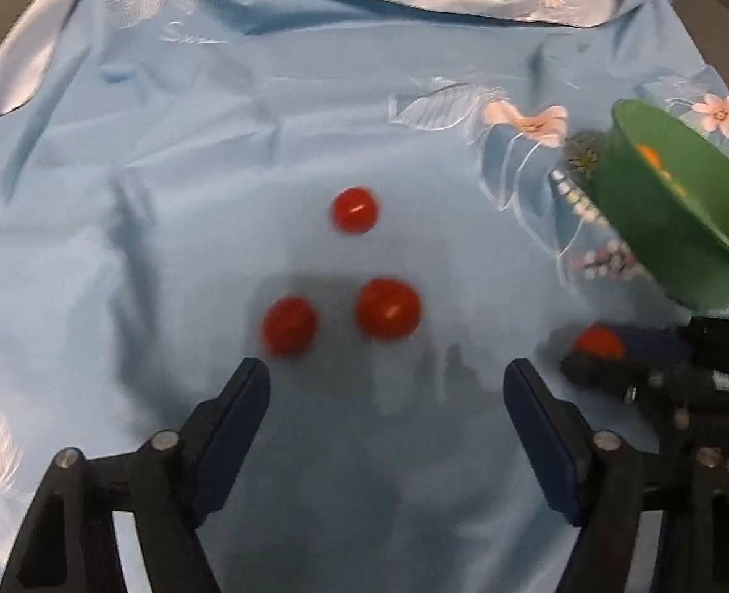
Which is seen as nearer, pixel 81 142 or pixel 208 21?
pixel 81 142

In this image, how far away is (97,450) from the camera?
0.410 ft

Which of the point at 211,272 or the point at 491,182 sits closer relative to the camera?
the point at 211,272

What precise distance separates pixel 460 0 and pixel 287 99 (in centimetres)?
36.3

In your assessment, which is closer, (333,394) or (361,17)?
(333,394)

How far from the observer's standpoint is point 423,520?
142 millimetres

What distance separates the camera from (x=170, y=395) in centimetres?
15.5

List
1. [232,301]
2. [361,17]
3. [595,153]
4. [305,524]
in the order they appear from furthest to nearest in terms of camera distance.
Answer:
[361,17] > [595,153] > [232,301] > [305,524]

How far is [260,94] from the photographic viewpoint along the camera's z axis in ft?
0.897

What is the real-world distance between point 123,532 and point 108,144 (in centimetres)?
27.5

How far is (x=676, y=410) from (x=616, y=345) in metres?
0.063

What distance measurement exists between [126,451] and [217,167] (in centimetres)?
17.6

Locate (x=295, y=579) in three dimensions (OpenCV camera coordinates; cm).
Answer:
(-3.1, 11.8, 12.3)

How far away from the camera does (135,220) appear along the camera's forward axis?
7.66 inches

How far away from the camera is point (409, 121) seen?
0.838 feet

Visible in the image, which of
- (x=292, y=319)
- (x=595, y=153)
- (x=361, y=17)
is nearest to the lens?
(x=292, y=319)

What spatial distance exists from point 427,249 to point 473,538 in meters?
0.160

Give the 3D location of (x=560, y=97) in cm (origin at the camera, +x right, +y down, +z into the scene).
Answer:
(22.9, -23.2, 35.7)

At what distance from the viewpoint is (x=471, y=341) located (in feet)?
0.632

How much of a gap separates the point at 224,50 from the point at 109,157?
20.8 centimetres

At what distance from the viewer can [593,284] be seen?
0.690 feet

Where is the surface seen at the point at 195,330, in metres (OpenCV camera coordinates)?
(-0.086, 0.019, 0.179)

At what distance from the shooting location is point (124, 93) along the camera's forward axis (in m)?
0.276
